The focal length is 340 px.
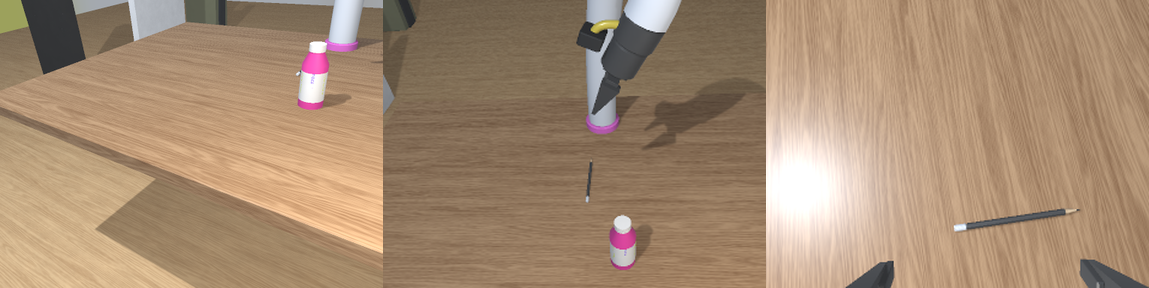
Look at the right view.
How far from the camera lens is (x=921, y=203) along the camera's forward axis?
1.270 feet

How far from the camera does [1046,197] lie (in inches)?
15.01

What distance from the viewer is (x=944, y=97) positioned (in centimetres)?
42.6

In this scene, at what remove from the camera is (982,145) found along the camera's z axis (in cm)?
40.4

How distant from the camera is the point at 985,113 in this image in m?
0.42

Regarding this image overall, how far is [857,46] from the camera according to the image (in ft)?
1.50

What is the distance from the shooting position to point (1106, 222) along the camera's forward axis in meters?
0.37

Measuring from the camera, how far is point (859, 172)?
0.40 meters
